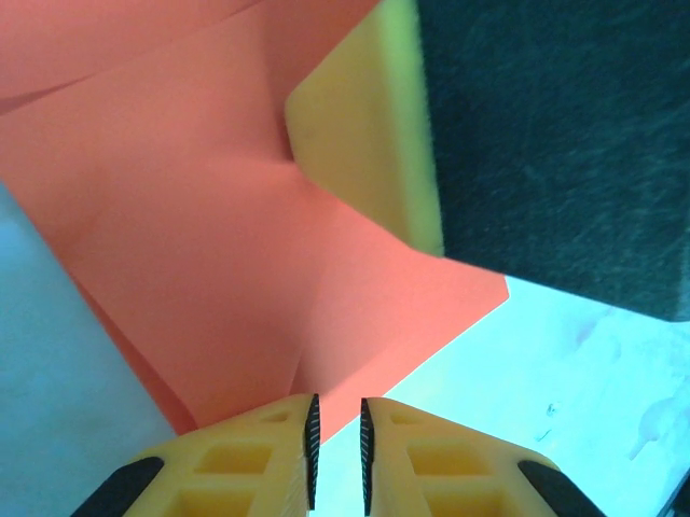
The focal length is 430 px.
Looking through the camera, the surface at column 97, row 393 is about 7.7 cm away.
As the crow flies, the surface at column 97, row 393 to the paper near column 217, row 238 is 3.6 cm.
From the viewpoint of this photo, the paper near column 217, row 238 is 8.4 cm away.
Along the optical axis, the surface at column 342, row 291 is offset behind the surface at column 68, row 111 by 3.4 cm.
The estimated depth of the surface at column 284, row 88 from the camera is 8.5 cm.
The surface at column 217, row 89 is at a depth of 7.9 cm.
